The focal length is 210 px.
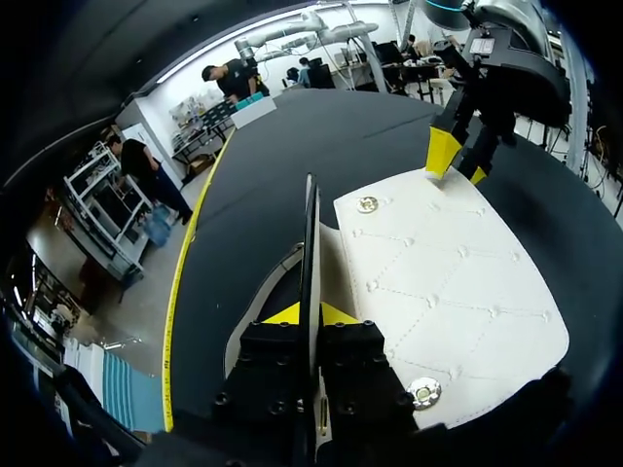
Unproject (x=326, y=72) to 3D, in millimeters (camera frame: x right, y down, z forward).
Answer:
(366, -3808, 3836)

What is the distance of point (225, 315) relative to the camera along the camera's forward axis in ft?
0.724

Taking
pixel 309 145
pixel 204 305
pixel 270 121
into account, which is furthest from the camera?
pixel 270 121

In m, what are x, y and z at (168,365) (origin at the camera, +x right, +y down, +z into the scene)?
(-0.195, 0.183, 0.186)

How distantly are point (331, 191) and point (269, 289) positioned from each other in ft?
0.563

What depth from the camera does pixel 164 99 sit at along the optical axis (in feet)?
12.075

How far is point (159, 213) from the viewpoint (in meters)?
2.643

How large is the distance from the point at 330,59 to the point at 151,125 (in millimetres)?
5057

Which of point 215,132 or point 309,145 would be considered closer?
point 309,145

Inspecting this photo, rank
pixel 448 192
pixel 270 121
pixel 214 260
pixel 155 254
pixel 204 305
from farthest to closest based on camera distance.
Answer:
1. pixel 155 254
2. pixel 270 121
3. pixel 214 260
4. pixel 204 305
5. pixel 448 192

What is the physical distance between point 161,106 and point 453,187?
257.62 inches

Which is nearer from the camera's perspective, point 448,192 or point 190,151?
point 448,192

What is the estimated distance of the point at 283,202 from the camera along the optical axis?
33.5 cm

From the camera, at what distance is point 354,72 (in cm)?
449.8

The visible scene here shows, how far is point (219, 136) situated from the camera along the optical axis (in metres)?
4.600

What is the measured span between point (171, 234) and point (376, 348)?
3434mm

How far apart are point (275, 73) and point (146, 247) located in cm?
526.7

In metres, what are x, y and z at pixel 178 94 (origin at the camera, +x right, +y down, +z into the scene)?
(-3.584, -3.707, 3.771)

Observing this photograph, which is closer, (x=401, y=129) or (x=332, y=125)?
(x=401, y=129)

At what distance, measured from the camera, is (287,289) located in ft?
0.706

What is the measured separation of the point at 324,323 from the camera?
0.299 ft

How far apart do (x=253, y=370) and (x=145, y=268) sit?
350.1cm

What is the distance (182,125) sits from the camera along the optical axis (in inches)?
170.22
